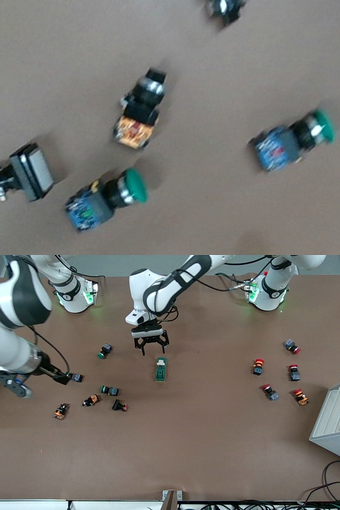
The push-buttons near (107, 200) lies at a distance from the spot at pixel (245, 65) of about 7.6 in.
A straight line from the spot at pixel (109, 18) to the spot at pixel (215, 147) would be 6.5 in long.
In camera coordinates, the spot at pixel (109, 18) has a depth of 16.9 in.
In this image, the depth of the push-buttons near (107, 200) is roughly 17.6 in.
